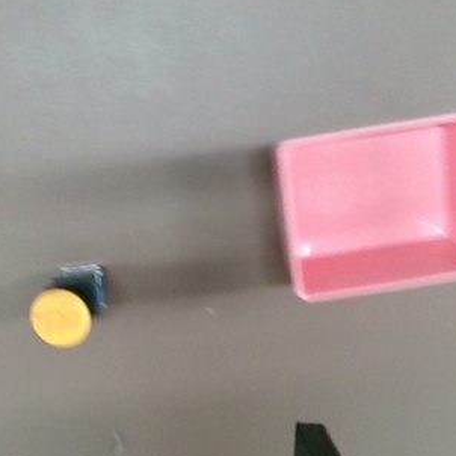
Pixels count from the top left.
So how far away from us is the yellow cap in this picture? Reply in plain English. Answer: About 39 centimetres.
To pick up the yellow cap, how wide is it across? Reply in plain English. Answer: I'd estimate 4 centimetres.
